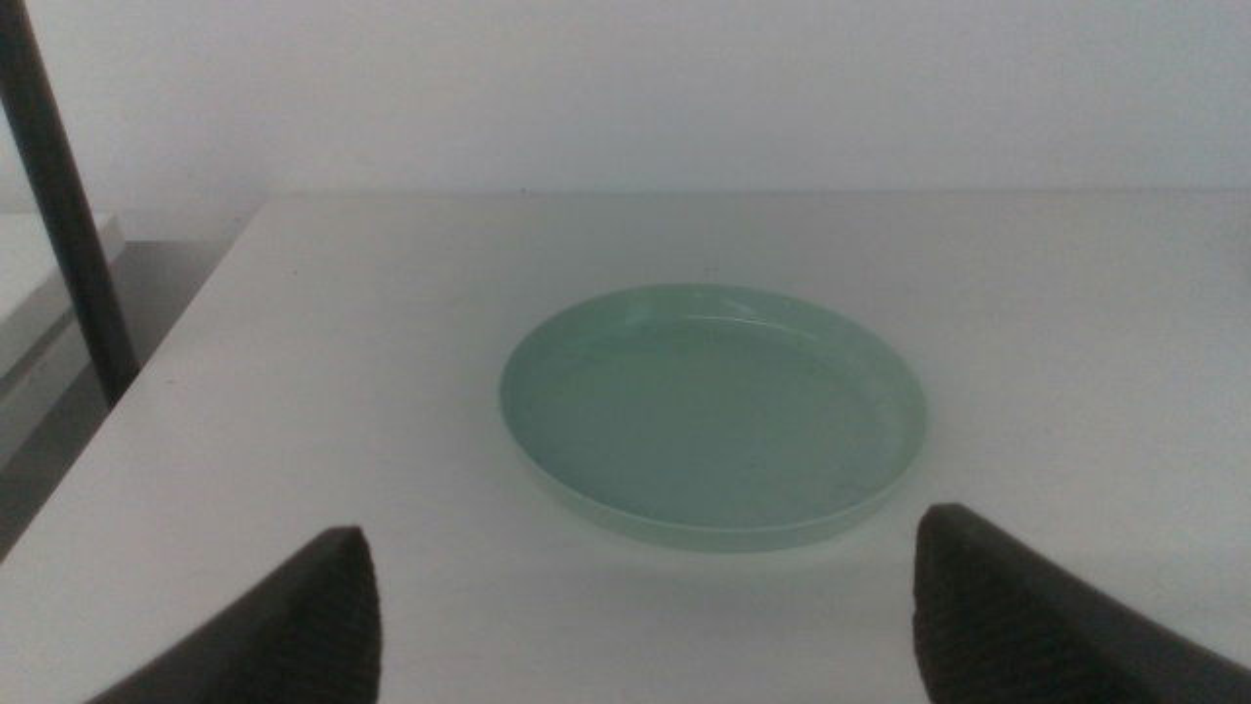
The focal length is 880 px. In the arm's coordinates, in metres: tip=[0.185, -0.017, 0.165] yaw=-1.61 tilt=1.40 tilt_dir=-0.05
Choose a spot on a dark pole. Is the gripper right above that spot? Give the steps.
Dark pole: pixel (42, 139)
Going straight down, the gripper lands: below the image
Error right in the image ≈ -0.239 m
Error up in the image ≈ 0.271 m
Image right, in the arm's axes = (cos(yaw), sin(yaw)) = (cos(-1.61), sin(-1.61)) = (-0.039, -0.999)
Image up, in the arm's axes = (-sin(yaw), cos(yaw)) = (0.999, -0.039)
Move = error right × image right + error up × image up = -0.239 × (-0.039, -0.999) + 0.271 × (0.999, -0.039) = (0.280, 0.228) m
Target = tip + move = (0.185, -0.017) + (0.280, 0.228) = (0.465, 0.211) m
Distance to move = √(0.280² + 0.228²) = 0.361 m
Lined up (within 0.02 m)? 0.361 ≥ 0.02, so no
